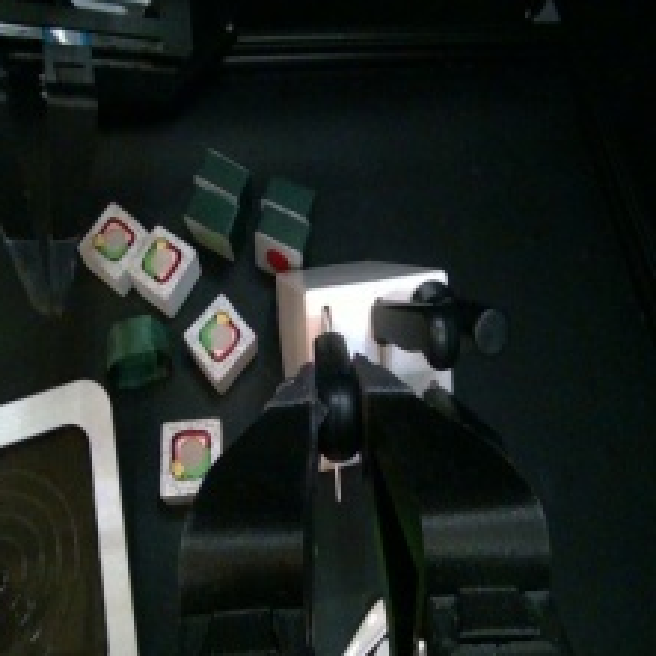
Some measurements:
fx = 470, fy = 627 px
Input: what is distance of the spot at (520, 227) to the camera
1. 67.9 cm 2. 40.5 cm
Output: 2.
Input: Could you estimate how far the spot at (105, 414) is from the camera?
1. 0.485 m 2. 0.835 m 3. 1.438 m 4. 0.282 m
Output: 4.
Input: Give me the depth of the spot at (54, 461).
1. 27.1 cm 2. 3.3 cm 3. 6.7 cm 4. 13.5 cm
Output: 1.
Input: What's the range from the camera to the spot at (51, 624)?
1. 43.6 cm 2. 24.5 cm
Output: 2.
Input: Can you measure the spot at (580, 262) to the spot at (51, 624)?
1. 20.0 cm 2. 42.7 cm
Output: 2.
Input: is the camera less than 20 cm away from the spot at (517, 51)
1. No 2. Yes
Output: 1.
